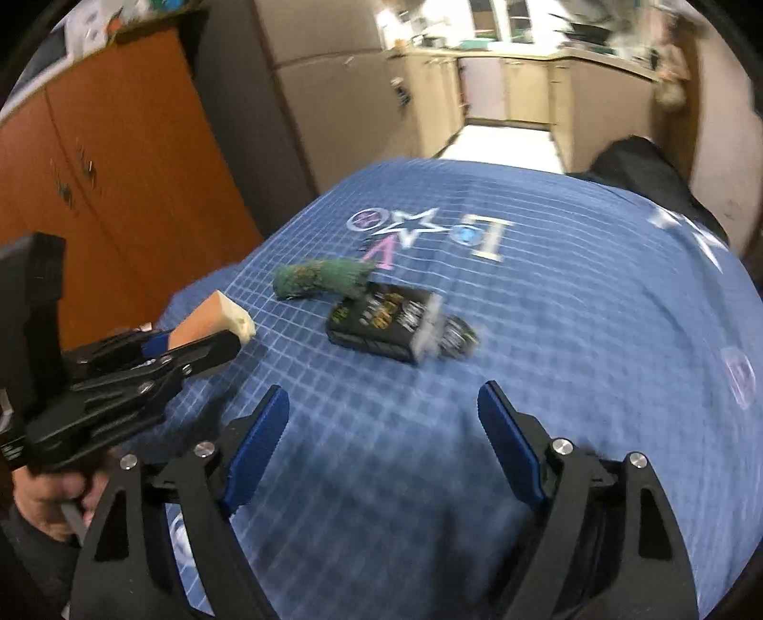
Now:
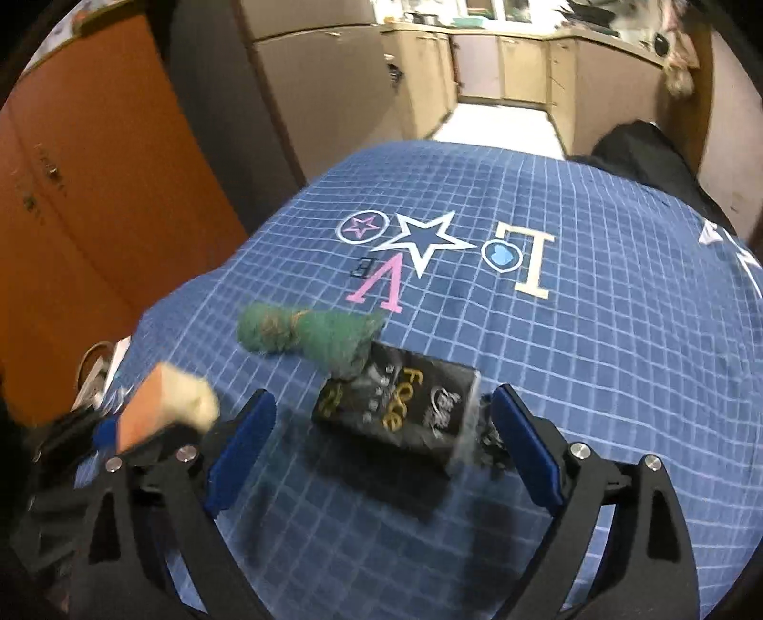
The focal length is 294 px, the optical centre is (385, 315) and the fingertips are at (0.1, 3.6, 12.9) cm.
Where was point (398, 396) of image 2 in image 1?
[384, 304]
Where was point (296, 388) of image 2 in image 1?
[314, 318]
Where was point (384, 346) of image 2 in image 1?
[377, 283]
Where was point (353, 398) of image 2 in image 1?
[353, 312]
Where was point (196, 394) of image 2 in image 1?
[242, 316]
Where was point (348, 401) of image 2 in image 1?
[350, 314]
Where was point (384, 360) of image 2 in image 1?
[376, 290]
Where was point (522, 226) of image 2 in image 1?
[486, 216]
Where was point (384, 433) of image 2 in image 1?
[374, 330]
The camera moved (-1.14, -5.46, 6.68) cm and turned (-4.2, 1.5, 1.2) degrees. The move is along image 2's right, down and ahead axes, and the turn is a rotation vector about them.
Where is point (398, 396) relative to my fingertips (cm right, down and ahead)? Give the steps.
Match in image 1: (384, 304)
Lens distortion: small
Corrected for the turn = (384, 304) rotated by (4.2, -1.5, -1.2) degrees = (376, 282)
Disparity in y = 282 - 396 = -114 px
Pixels from centre = 282 - 315 = -33 px
Depth = (focal length × move down - pixels from centre × move ahead) / disparity = (294 × (-5.46) - (-33) × 6.68) / (-114) = (-1605.24 - (-220.44)) / (-114) = -1384.8 / (-114) = 12.1 cm
Right of the camera = (x - centre x) × depth / focal length = (398 - 385) × 12.1 / 294 = 0.5 cm
Down from the camera = (y - centre y) × depth / focal length = (396 - 315) × 12.1 / 294 = 3.3 cm
From the fingertips = (right, down, depth) - fingertips = (0.5, 3.3, 12.1) - (0.1, 3.6, 12.9) = (0.4, -0.3, -0.8) cm
Is that point where the fingertips would close? yes
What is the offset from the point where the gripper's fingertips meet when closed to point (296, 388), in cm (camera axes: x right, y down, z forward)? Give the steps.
Match in image 1: (314, 318)
Lens distortion: small
Corrected for the turn = (314, 318) rotated by (4.2, -1.5, -1.2) degrees = (306, 298)
Disparity in y = 298 - 388 = -90 px
Pixels from centre = 298 - 315 = -17 px
Depth = (focal length × move down - pixels from centre × move ahead) / disparity = (294 × (-5.46) - (-17) × 6.68) / (-90) = (-1605.24 - (-113.56)) / (-90) = -1491.68 / (-90) = 16.6 cm
Right of the camera ≈ -5.3 cm
Down from the camera ≈ 4.4 cm
From the fingertips = (right, down, depth) - fingertips = (-5.3, 4.4, 16.6) - (0.1, 3.6, 12.9) = (-5.4, 0.8, 3.7) cm
Is that point where the fingertips would close? no
